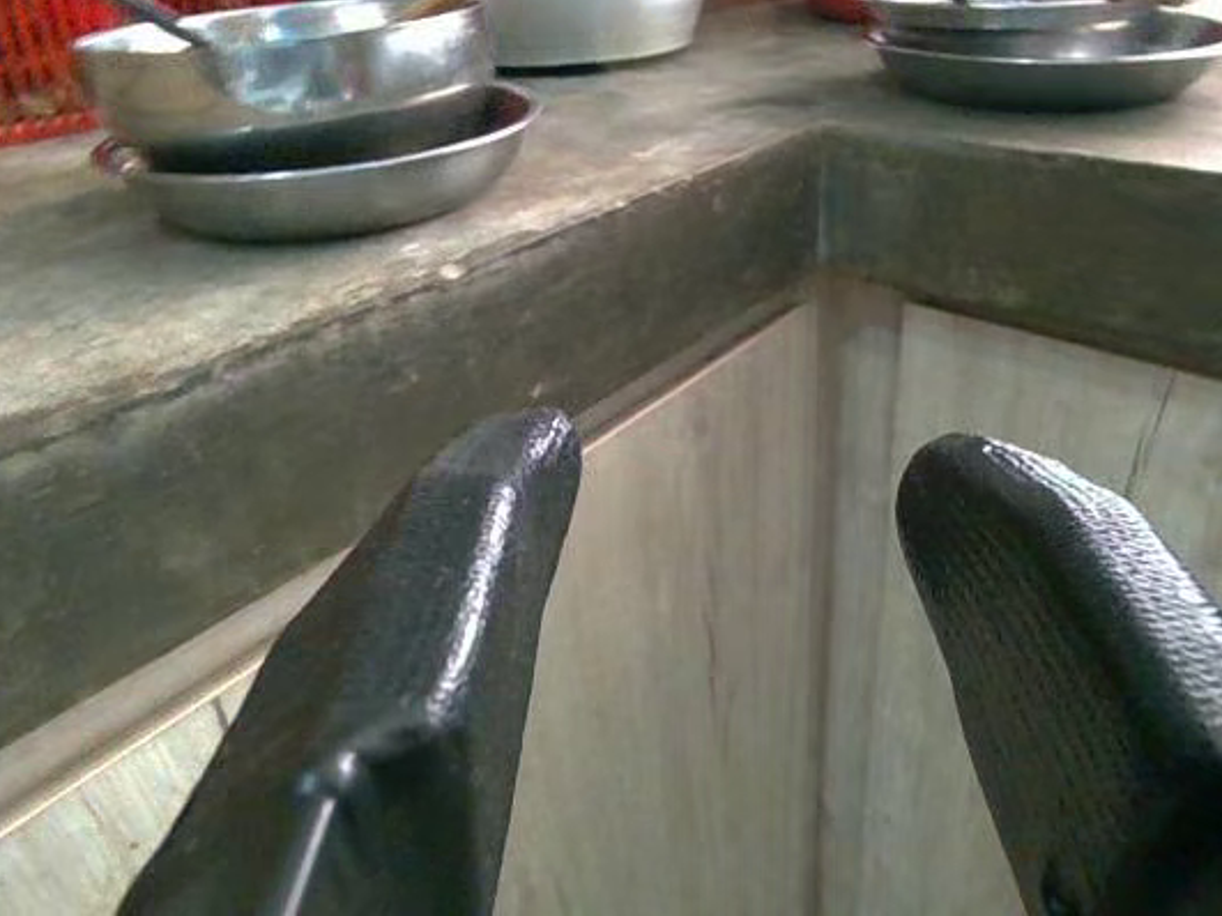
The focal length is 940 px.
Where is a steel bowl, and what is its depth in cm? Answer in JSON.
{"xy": [293, 65], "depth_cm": 28.9}
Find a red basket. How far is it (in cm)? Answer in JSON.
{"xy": [8, 24], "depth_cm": 46.0}
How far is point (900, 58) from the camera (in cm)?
46.1
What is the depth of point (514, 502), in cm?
7.7
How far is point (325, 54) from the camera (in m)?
0.292
